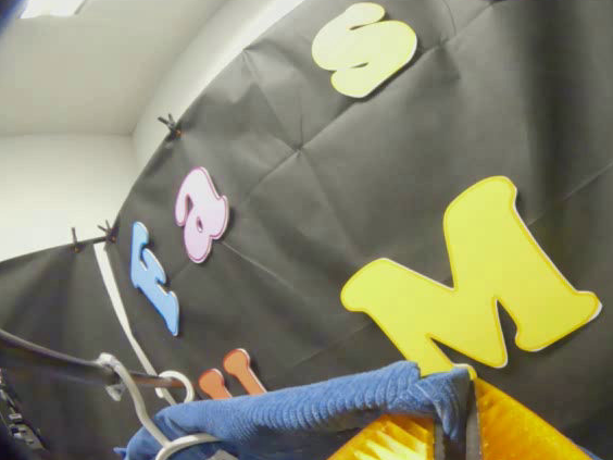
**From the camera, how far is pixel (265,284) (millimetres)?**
It's roughly 706 millimetres from the lens.

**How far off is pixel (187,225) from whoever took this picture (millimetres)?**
It's about 870 millimetres away.

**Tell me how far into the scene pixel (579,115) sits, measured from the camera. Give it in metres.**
0.369 metres or so.

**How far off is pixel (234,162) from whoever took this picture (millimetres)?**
About 780 millimetres.

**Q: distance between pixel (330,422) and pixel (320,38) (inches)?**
Roughly 30.8 inches in a straight line.

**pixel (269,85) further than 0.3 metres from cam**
Yes.

